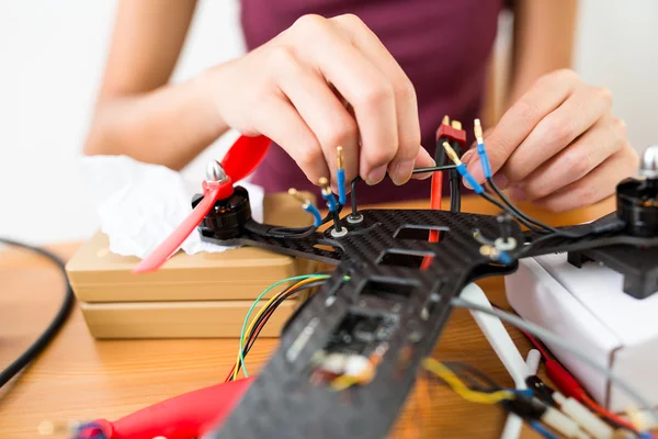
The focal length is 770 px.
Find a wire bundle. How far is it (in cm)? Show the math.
Location: (267, 314)
Opposite edges: (225, 380), (316, 273)
Size in the image = √((316 − 225)² + (380 − 273)²) = 140 px
True size ≈ 6.7 cm
Distance from the camera = focal length × true size / size in the image = 770 × 6.7 / 140 = 36.9 cm
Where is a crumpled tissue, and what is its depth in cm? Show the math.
Location: (147, 204)
Opposite edges: (88, 189), (261, 220)
Size in the image = √((261 − 88)² + (220 − 189)²) = 176 px
True size ≈ 9.7 cm
Distance from the camera = focal length × true size / size in the image = 770 × 9.7 / 176 = 42.4 cm
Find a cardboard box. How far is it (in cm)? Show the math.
Location: (185, 285)
Opposite edges: (80, 305), (315, 263)
Size in the image = √((315 − 80)² + (305 − 263)²) = 239 px
True size ≈ 11.9 cm
Distance from the camera = focal length × true size / size in the image = 770 × 11.9 / 239 = 38.3 cm
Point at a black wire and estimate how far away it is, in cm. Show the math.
Location: (413, 171)
Opposite edges: (350, 198), (453, 165)
Size in the image = √((453 − 350)² + (198 − 165)²) = 108 px
True size ≈ 5.2 cm
Distance from the camera = focal length × true size / size in the image = 770 × 5.2 / 108 = 37.1 cm
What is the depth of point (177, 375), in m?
0.364
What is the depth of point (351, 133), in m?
0.359
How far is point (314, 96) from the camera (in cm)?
36.5
